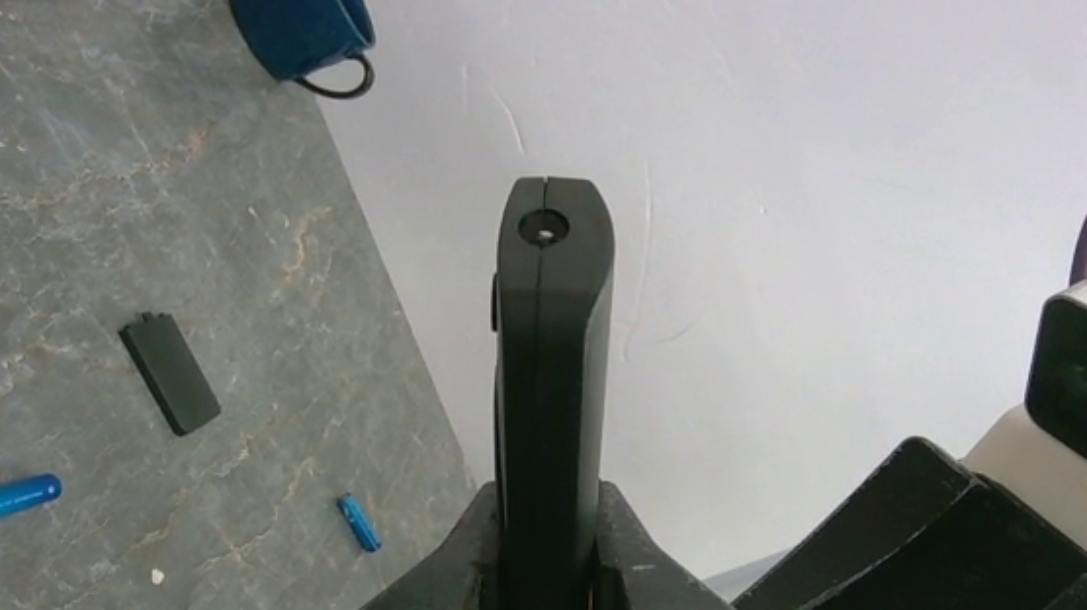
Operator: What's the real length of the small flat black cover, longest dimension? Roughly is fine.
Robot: Probably 6 cm.
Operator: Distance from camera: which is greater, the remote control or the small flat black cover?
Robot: The small flat black cover is farther.
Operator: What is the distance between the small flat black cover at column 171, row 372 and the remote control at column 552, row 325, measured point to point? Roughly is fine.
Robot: Best guess: 34 cm.
